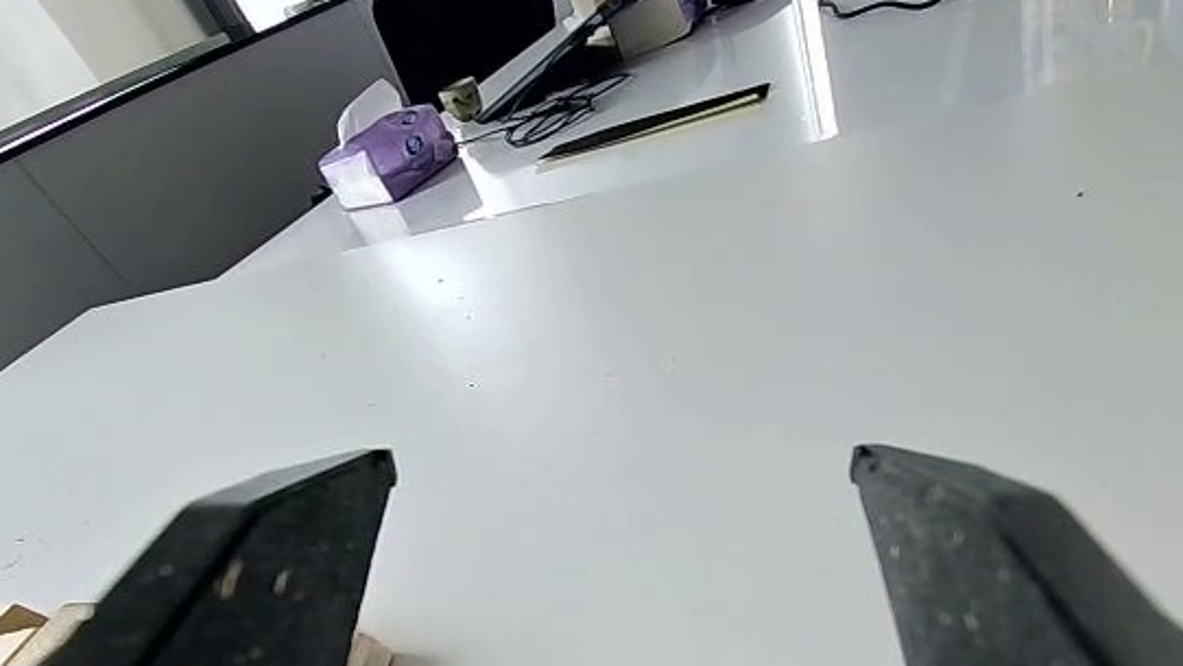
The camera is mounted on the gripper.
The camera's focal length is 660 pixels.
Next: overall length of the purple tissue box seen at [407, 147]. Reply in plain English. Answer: Based on the photo, the length of the purple tissue box seen at [407, 147] is estimated at 5.6in.
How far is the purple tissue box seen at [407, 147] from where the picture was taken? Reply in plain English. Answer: The range from the camera to the purple tissue box seen at [407, 147] is 28.4in.
